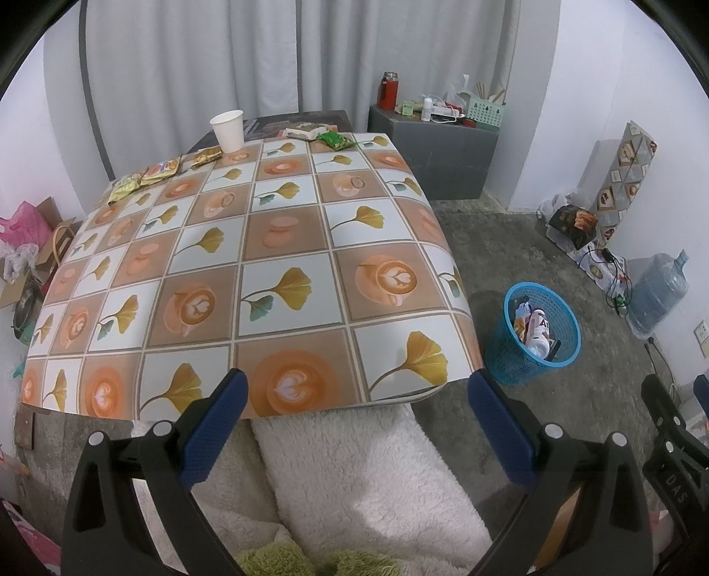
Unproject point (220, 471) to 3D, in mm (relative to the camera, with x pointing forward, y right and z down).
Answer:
(165, -106, 136)

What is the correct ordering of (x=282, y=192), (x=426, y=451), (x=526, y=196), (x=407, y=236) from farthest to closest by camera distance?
(x=526, y=196) → (x=282, y=192) → (x=407, y=236) → (x=426, y=451)

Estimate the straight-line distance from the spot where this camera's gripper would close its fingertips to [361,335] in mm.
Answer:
92

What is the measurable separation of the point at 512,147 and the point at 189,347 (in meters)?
1.48

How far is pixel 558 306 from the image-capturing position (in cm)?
60.6

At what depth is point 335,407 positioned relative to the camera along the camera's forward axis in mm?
187

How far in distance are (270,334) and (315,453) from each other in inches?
4.06

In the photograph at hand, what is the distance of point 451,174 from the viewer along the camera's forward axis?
1.12 m

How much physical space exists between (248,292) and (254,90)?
3.630 feet

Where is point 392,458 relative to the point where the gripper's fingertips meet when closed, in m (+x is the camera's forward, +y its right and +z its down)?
(0.044, 0.028, 0.082)

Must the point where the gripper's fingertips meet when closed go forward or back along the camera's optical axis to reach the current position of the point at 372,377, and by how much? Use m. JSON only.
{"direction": "forward", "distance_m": 0.069}

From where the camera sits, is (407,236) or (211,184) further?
(211,184)

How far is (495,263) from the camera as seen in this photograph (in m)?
0.98

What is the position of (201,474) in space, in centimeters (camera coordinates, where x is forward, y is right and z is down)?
(6.1, -4.7, 5.4)

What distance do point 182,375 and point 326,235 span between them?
0.21 meters

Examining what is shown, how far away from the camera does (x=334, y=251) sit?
0.29 metres

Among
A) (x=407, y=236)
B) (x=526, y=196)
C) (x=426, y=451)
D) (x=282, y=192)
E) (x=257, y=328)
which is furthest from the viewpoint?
(x=526, y=196)

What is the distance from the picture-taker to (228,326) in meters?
0.23

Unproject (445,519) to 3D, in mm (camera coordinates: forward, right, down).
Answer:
(143, 66, 161)

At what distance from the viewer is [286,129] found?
503 mm

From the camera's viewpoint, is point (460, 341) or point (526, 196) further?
point (526, 196)

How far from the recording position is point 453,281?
28.4 cm

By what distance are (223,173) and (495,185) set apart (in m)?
1.36

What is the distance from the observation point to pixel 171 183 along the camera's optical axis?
0.42 m

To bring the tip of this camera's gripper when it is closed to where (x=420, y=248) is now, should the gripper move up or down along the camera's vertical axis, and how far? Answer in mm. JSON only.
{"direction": "up", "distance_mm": 91}

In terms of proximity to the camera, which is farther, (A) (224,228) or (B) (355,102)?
(B) (355,102)

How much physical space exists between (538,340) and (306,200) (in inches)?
22.10
